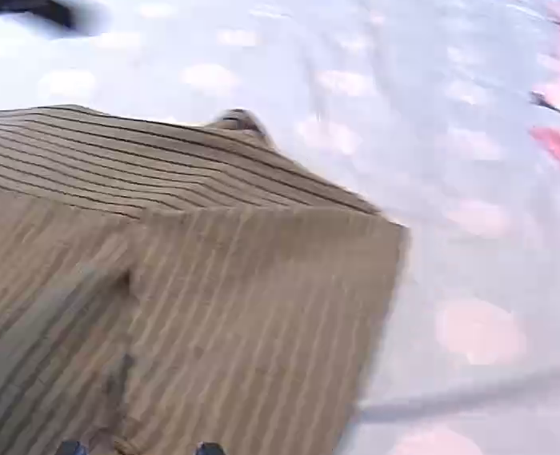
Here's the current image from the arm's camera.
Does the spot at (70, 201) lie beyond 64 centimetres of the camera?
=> nope
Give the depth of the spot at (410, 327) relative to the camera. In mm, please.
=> The depth is 416 millimetres.
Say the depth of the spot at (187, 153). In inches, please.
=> 19.9 inches from the camera.
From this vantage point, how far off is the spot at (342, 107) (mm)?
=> Close to 667 millimetres.
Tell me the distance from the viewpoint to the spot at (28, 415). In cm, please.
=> Roughly 31.3 centimetres from the viewpoint.
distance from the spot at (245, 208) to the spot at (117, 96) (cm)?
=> Around 28.3 centimetres, point to point.
